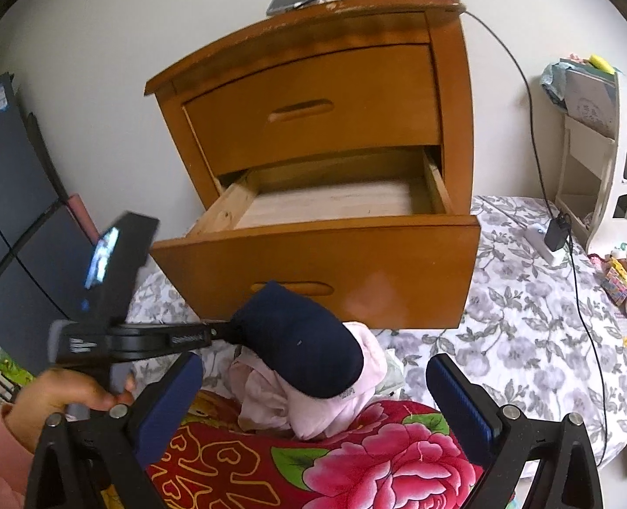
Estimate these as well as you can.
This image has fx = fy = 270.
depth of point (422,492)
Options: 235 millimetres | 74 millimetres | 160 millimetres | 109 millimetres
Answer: 109 millimetres
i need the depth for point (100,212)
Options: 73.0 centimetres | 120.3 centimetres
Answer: 120.3 centimetres
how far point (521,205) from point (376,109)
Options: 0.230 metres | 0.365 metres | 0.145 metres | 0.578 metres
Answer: 0.578 metres
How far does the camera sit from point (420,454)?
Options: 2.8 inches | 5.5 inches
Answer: 5.5 inches
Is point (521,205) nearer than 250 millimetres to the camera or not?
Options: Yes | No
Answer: No
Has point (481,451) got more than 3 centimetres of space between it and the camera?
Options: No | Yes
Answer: Yes
